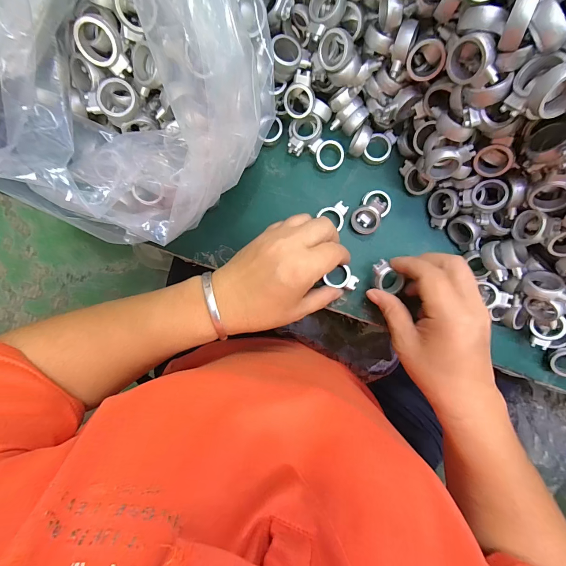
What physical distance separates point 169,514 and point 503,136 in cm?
30.4

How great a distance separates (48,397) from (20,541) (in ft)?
0.368

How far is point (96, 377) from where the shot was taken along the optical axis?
228 mm

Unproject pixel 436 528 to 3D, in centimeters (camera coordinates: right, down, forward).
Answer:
(8.9, 14.2, 17.8)

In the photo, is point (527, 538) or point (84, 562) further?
point (527, 538)

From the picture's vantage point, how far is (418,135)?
0.253 metres

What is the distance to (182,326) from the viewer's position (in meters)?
0.229

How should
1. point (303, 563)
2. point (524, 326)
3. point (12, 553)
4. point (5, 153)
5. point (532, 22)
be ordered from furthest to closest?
point (524, 326), point (5, 153), point (532, 22), point (303, 563), point (12, 553)

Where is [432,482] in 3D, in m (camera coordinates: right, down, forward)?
(0.102, 0.135, 0.208)

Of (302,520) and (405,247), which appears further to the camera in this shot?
(405,247)

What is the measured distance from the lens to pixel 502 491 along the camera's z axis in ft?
0.746

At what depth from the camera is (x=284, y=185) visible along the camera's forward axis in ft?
0.974

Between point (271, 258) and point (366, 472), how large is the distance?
15.7 cm

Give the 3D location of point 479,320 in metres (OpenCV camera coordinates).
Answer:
(0.138, 0.026, 0.215)

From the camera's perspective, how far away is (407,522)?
178 millimetres

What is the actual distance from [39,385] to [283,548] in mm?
174

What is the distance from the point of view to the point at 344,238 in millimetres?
294

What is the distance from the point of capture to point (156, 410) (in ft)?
0.599

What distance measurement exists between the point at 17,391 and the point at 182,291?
0.111 metres

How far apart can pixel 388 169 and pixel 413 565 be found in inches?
11.27

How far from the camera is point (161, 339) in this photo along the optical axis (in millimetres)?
231

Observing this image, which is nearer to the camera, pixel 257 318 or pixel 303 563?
pixel 303 563

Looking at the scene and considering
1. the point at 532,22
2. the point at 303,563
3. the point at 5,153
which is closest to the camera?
the point at 303,563
